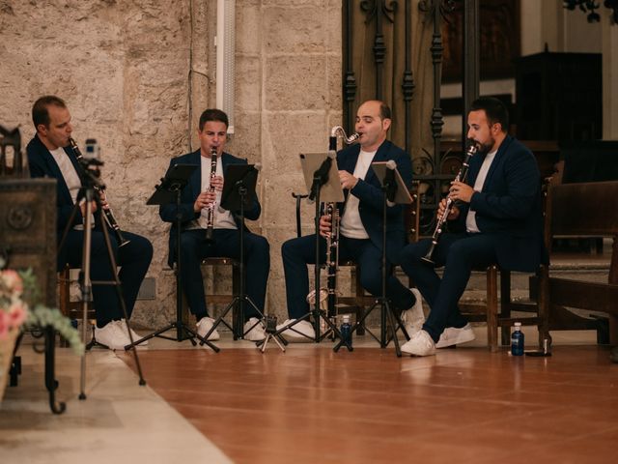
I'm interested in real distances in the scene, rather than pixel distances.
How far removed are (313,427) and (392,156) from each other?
3.76 meters

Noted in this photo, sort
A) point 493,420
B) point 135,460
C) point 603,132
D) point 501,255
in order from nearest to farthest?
1. point 135,460
2. point 493,420
3. point 501,255
4. point 603,132

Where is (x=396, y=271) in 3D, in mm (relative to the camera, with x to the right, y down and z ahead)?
(580, 260, 10821)

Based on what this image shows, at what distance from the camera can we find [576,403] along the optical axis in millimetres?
6362

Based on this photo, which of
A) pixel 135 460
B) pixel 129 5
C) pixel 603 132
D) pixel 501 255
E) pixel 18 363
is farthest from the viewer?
pixel 603 132

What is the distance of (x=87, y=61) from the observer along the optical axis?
10.00 m

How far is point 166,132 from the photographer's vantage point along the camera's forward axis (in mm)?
10087

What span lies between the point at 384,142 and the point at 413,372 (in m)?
2.19

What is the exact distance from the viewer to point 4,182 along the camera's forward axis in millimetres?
5731

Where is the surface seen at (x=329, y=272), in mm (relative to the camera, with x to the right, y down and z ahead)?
(116, 223, 9079)

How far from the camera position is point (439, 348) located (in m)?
8.83

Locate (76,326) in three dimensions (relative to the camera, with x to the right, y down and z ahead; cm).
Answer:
(-134, 54, 938)

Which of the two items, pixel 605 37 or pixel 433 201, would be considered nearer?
pixel 433 201

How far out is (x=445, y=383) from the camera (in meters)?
7.06

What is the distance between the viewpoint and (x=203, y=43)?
33.0 ft

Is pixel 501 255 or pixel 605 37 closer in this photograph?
pixel 501 255

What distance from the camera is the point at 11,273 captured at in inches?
202

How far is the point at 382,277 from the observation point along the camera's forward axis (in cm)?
857

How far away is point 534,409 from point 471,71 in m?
4.98

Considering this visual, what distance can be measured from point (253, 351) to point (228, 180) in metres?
0.92

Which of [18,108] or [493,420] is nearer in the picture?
[493,420]

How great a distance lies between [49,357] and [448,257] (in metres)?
2.85

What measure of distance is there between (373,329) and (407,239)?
1.04 metres
